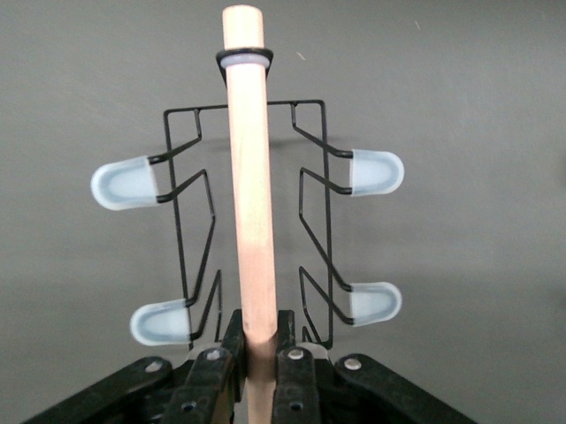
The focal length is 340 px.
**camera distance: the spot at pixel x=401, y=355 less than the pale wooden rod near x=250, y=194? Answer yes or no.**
no

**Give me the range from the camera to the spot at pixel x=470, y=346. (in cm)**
40.5

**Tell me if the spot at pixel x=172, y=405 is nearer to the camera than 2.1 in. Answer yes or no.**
no

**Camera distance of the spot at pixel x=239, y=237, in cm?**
12.7

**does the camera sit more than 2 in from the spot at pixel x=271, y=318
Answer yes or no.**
yes

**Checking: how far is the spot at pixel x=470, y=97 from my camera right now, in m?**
0.380

